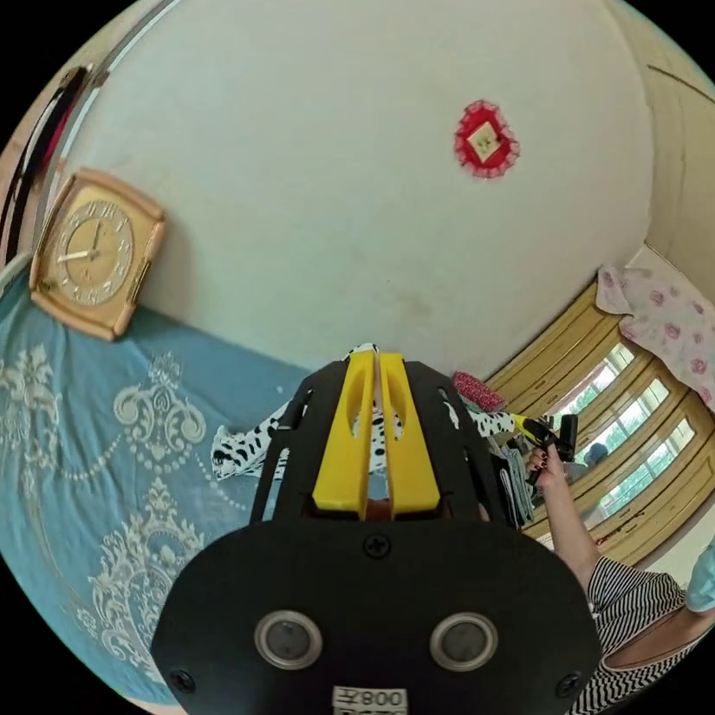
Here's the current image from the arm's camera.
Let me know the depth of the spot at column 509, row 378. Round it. 192 centimetres
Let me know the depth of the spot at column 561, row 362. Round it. 158 centimetres
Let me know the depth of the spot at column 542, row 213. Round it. 92 centimetres
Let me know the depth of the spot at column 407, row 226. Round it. 85 centimetres
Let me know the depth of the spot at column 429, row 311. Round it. 122 centimetres
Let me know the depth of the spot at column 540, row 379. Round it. 169 centimetres
